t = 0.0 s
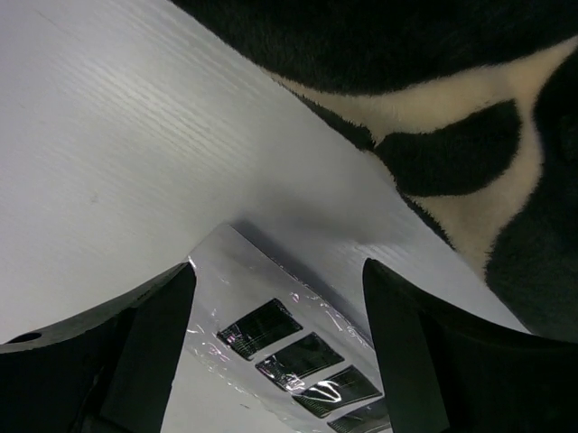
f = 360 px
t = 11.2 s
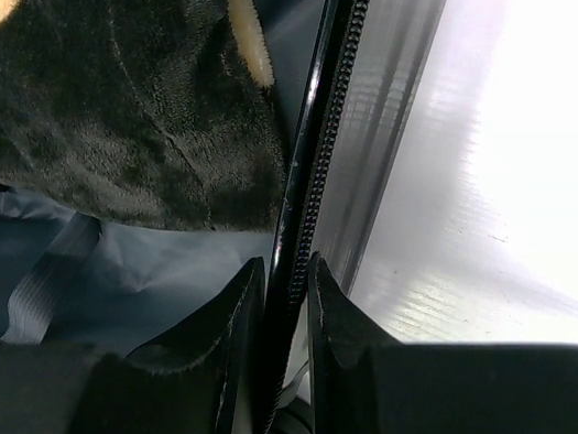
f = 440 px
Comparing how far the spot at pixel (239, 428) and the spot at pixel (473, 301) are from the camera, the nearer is the spot at pixel (239, 428).
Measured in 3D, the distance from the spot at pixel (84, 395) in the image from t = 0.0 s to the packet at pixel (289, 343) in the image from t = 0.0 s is fourteen centimetres.
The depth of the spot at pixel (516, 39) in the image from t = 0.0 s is nine centimetres.
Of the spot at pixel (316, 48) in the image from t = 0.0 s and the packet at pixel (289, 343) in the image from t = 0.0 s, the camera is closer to the spot at pixel (316, 48) in the image from t = 0.0 s.
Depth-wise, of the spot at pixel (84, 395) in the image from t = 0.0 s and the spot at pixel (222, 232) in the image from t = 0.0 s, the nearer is the spot at pixel (84, 395) in the image from t = 0.0 s.
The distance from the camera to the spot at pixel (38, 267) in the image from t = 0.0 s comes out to twenty centimetres.
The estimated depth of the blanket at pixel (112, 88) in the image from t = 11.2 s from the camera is twenty-one centimetres.
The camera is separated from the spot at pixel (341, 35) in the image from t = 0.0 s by nine centimetres.
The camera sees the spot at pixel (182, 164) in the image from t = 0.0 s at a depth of sixteen centimetres.
